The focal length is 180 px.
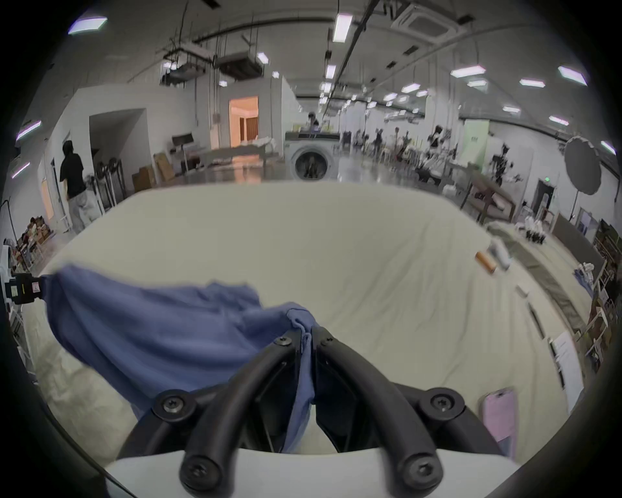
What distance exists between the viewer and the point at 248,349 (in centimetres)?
14.4

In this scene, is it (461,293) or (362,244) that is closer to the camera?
(461,293)

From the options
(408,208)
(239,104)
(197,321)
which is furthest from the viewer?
(239,104)

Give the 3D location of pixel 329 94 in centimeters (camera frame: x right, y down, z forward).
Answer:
(73.4, -619.1, 566.1)

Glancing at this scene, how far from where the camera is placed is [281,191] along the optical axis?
73.4cm

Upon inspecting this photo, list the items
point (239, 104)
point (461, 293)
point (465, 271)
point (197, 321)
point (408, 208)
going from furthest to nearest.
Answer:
point (239, 104), point (408, 208), point (465, 271), point (461, 293), point (197, 321)

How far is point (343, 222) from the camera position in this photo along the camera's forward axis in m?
0.50

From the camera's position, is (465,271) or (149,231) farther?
(149,231)

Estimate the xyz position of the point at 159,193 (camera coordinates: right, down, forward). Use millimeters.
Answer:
(-914, -335, 826)

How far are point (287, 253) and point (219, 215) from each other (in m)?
0.32

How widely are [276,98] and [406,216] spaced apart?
6978 mm

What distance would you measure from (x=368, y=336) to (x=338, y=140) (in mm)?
1969

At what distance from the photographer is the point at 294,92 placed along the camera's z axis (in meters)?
5.58

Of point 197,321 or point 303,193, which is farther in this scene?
point 303,193

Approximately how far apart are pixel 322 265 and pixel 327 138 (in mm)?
1807

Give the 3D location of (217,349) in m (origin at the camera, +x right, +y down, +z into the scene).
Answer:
(-0.083, 0.088, 0.133)

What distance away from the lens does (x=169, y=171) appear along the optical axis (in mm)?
4102

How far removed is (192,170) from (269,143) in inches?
189.30

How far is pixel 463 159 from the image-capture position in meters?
3.54

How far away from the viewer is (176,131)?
4.05 m

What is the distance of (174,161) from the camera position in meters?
4.39

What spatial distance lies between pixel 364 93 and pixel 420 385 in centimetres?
878.1

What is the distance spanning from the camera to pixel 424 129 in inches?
199.59
